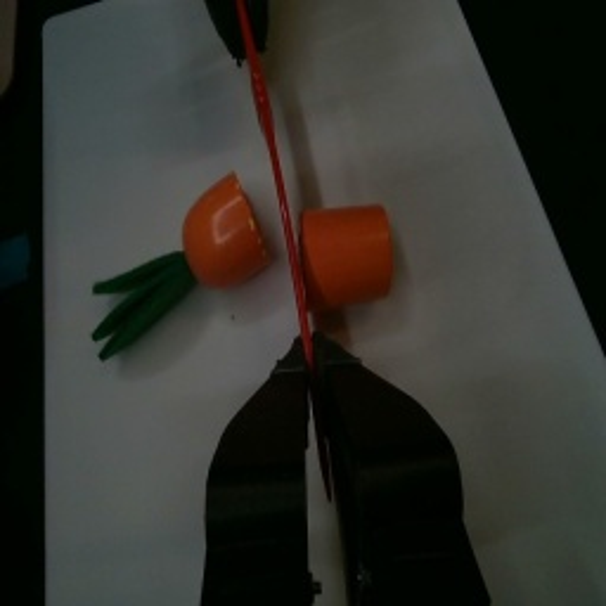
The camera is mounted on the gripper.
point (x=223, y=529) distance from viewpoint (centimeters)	6.9
